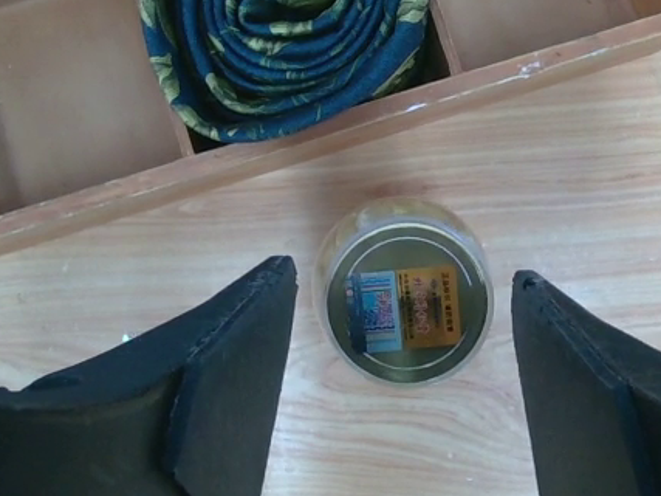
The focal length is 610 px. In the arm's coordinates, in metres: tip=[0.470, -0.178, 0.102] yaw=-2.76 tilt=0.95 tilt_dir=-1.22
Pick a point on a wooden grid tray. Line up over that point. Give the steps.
Wooden grid tray: pixel (42, 135)
Going straight down, the gripper lands at: (401, 279)
Error right in the image ~ -0.131 m
Error up in the image ~ 0.046 m
Image right, in the arm's axes = (cos(yaw), sin(yaw)) = (cos(-2.76), sin(-2.76)) = (-0.928, -0.372)
Image up, in the arm's axes = (-sin(yaw), cos(yaw)) = (0.372, -0.928)
Move = error right * image right + error up * image up = -0.131 * (-0.928, -0.372) + 0.046 * (0.372, -0.928) = (0.139, 0.006) m
New position = tip + move = (0.470, -0.178) + (0.139, 0.006) = (0.609, -0.172) m
Length of the move = sqrt(0.139**2 + 0.006**2) = 0.139 m
Already lined up (within 0.02 m)? 0.139 >= 0.02, so no
